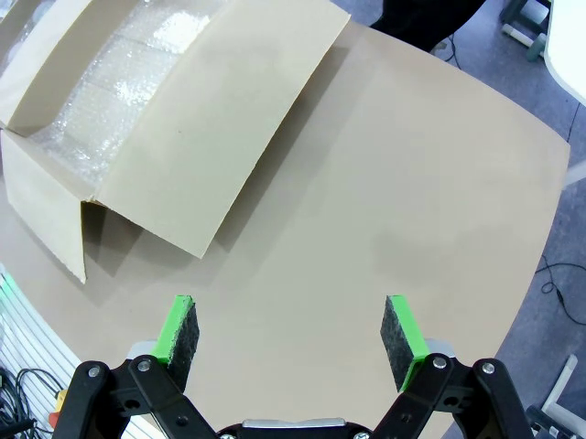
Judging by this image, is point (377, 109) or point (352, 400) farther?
point (377, 109)

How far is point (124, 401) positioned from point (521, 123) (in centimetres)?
46.8

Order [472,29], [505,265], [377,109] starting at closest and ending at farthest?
[505,265]
[377,109]
[472,29]

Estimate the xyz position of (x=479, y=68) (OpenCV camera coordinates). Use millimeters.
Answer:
(739, -627, 1065)

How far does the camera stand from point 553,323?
841 mm

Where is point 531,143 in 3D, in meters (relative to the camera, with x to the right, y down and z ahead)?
(0.301, -0.105, 0.333)

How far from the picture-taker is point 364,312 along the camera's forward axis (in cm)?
33.7

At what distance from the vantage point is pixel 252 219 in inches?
14.50

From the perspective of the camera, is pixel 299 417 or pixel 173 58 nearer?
pixel 299 417

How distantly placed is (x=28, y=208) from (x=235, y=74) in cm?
33.0

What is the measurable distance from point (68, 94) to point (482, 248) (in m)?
0.621

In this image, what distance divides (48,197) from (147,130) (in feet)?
0.520

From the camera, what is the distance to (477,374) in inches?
3.35

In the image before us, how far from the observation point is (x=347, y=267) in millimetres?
346

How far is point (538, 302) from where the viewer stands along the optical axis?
861 millimetres

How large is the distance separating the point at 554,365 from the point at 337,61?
118.5 cm

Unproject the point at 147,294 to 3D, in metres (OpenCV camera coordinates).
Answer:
(-0.179, 0.084, 0.374)

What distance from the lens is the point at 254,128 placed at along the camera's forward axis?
333 millimetres

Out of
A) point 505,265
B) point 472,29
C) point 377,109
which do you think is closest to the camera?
point 505,265

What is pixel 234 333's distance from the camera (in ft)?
1.157

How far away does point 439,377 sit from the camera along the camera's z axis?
8.5 centimetres

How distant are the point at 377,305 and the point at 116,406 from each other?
0.292 m

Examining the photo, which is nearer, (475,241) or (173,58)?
(475,241)
